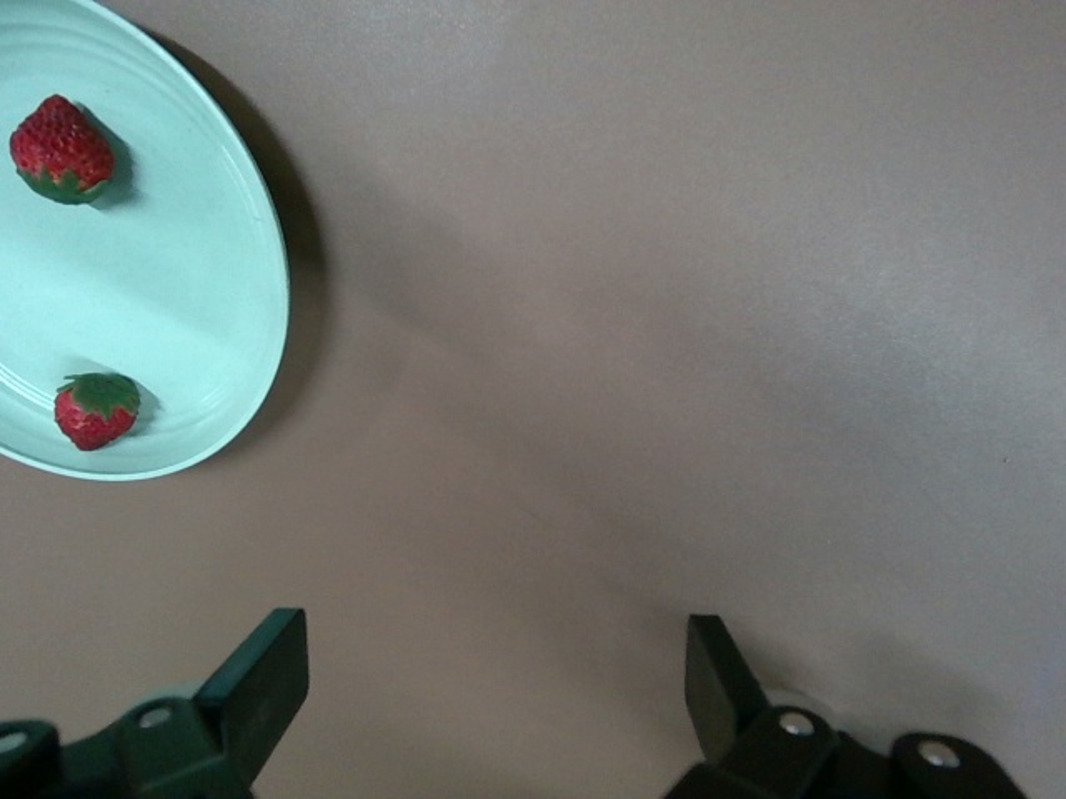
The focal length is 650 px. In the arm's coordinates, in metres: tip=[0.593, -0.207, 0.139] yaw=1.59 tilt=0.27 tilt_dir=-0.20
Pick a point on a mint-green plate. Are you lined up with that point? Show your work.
Mint-green plate: pixel (200, 248)
Where the gripper would land: (532, 436)
Gap right in the picture ≈ -0.139 m
Gap up in the picture ≈ 0.088 m
Picture right, in the arm's axes = (cos(yaw), sin(yaw)) = (cos(1.59), sin(1.59)) = (-0.019, 1.000)
Picture up, in the arm's axes = (-sin(yaw), cos(yaw)) = (-1.000, -0.019)
Move = gap right × picture right + gap up × picture up = -0.139 × (-0.019, 1.000) + 0.088 × (-1.000, -0.019) = (-0.085, -0.141) m
Goal = tip + move = (0.593, -0.207) + (-0.085, -0.141) = (0.508, -0.348) m
Length of the move = √((-0.085)² + (-0.141)²) = 0.165 m
Lined up (within 0.02 m)? 0.165 ≥ 0.02, so no
